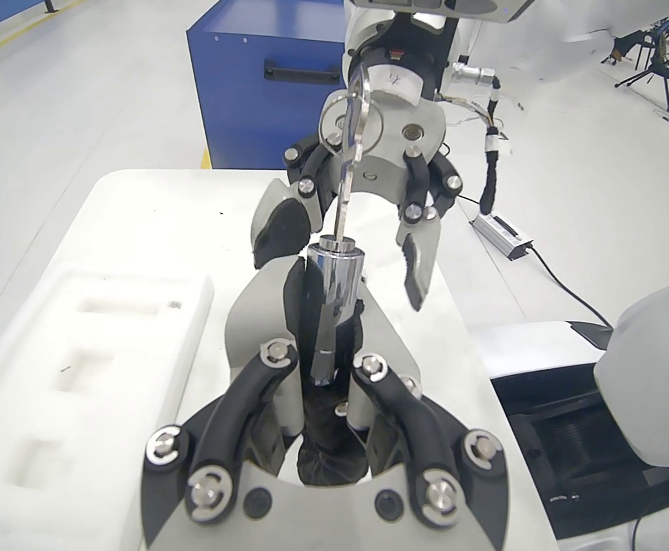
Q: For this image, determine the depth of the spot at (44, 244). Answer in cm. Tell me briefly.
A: That's 120.2 cm.
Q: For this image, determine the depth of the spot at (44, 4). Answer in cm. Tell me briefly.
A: That's 340.1 cm.
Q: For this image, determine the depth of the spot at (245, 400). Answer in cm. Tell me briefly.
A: That's 7.3 cm.
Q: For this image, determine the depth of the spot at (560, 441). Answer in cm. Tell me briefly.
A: That's 64.9 cm.
